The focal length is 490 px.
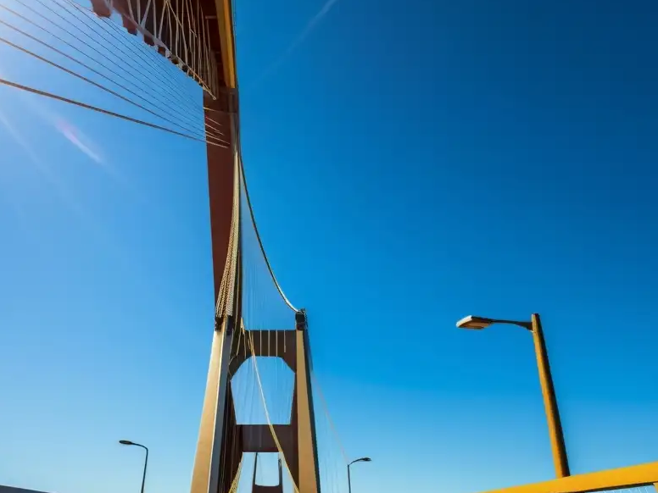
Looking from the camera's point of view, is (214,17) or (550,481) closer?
(550,481)

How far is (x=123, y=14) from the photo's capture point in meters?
8.65

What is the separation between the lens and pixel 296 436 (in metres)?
40.8

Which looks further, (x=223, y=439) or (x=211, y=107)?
(x=223, y=439)

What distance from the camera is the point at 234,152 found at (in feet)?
66.1

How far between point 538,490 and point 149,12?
464 inches

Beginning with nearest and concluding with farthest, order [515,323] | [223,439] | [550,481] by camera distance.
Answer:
[550,481] < [515,323] < [223,439]

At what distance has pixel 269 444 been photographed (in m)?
45.5

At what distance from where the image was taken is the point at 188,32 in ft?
40.6

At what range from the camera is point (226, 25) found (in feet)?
44.1

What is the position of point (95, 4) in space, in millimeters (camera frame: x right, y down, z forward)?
(-5093, -5252, 10551)

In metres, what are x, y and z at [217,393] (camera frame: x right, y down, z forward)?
(-6.73, 8.81, 29.04)

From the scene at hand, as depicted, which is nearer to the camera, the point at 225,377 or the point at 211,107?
the point at 211,107

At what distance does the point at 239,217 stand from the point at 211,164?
5555 mm

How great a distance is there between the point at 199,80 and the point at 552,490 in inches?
455

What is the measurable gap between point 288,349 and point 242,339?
4126mm

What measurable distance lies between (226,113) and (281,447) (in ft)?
102

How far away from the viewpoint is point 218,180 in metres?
21.3

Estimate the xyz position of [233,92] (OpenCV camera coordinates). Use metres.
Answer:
(-3.47, -5.52, 17.70)

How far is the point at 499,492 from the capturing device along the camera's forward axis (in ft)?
21.6

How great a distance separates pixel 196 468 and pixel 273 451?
1913cm

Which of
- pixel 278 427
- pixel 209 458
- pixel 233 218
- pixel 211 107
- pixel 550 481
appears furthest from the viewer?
pixel 278 427

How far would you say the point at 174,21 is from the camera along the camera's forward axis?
11.7 m
